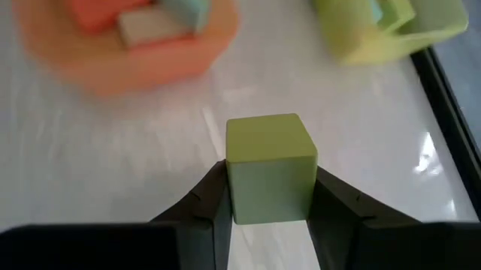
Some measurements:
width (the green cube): 3 cm
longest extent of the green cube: 4 cm
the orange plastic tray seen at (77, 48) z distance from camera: 20 cm
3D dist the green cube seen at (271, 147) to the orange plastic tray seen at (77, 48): 19 cm
